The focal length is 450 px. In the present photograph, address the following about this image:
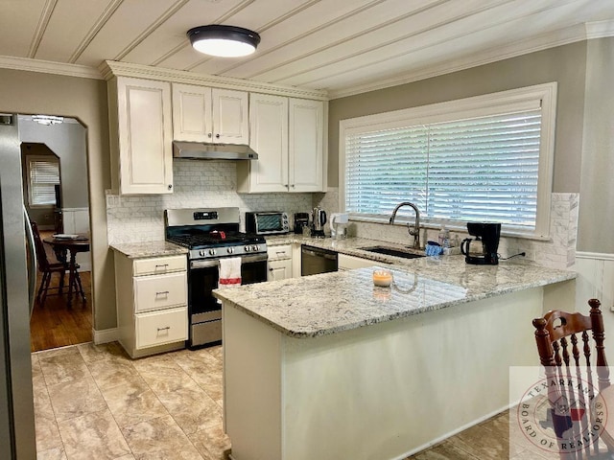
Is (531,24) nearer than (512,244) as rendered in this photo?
Yes

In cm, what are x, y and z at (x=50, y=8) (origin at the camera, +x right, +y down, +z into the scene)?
(-138, -119, 243)

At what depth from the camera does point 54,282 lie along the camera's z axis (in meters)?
6.60

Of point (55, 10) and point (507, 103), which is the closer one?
point (55, 10)

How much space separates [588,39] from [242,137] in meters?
2.78

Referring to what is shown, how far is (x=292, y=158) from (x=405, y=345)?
278 centimetres

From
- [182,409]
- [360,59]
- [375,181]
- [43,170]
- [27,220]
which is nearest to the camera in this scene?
[27,220]

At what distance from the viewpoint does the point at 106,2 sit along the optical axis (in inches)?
92.4

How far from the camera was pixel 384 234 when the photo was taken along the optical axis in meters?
4.27

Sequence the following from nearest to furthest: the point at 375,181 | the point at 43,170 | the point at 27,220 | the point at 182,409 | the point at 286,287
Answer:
1. the point at 27,220
2. the point at 286,287
3. the point at 182,409
4. the point at 375,181
5. the point at 43,170

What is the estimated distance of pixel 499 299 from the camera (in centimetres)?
264

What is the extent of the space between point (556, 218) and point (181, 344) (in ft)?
10.1

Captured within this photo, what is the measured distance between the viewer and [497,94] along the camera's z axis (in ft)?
10.6

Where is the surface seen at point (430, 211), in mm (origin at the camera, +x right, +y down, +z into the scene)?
(1052, -160, 3877)

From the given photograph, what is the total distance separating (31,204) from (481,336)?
1078 cm

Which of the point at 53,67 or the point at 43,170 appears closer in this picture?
the point at 53,67

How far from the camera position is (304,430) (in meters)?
1.97

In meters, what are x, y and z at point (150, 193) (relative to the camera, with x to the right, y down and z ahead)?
(-1.33, -0.31, 3.84)

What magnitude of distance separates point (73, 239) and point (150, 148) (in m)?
2.29

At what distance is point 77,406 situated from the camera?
2.93 m

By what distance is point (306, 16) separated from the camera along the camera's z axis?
2.55 m

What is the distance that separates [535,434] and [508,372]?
36cm

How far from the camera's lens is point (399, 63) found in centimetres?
358
